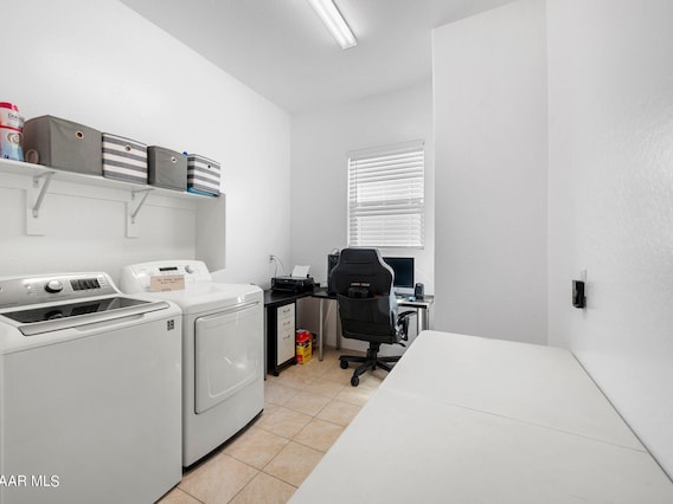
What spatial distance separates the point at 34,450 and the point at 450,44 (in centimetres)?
320

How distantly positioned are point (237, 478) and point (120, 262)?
1.59 m

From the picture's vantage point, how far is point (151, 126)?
7.25 ft

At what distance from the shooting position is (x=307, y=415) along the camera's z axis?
2216 millimetres

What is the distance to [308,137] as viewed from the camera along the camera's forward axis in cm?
385

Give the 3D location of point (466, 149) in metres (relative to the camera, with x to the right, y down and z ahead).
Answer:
(0.89, -0.71, 2.10)

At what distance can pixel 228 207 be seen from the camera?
9.62ft

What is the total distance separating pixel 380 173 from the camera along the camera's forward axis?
3.46 metres

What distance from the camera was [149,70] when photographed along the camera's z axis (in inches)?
87.1

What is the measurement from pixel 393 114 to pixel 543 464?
3.41 m

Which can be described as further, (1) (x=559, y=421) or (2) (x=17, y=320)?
(2) (x=17, y=320)

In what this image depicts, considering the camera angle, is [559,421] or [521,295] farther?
[521,295]

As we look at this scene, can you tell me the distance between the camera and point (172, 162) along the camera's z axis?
77.8 inches

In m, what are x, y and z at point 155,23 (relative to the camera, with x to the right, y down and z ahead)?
(-1.42, -1.79, 2.22)

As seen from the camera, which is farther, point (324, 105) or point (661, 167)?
point (324, 105)

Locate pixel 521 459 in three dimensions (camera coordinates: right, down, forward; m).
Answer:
(0.37, 0.41, 0.61)

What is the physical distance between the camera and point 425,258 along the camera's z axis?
325cm

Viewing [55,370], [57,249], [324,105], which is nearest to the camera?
[55,370]

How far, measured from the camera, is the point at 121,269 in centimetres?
189

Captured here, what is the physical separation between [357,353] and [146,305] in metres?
2.54

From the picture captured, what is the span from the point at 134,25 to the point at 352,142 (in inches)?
89.9

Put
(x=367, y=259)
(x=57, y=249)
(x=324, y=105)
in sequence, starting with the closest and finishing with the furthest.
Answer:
1. (x=57, y=249)
2. (x=367, y=259)
3. (x=324, y=105)

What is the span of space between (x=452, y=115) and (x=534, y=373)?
177 cm
